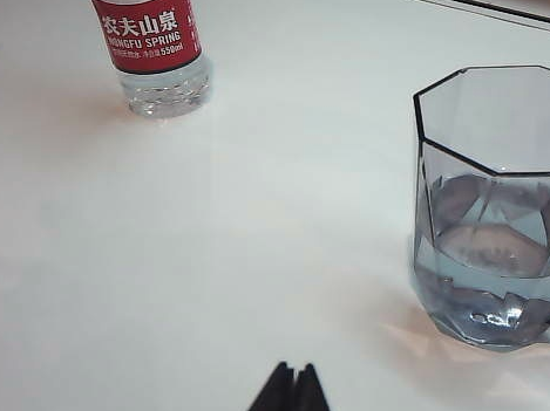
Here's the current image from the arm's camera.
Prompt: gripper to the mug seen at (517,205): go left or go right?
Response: right

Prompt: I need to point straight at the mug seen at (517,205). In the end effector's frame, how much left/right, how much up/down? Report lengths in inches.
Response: right by 2.6 in, down by 0.9 in

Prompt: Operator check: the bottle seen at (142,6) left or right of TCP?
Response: left

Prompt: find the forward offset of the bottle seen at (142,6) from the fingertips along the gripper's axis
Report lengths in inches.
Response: 11.6 in

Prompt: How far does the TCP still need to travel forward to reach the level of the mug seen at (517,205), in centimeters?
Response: 9.1 cm

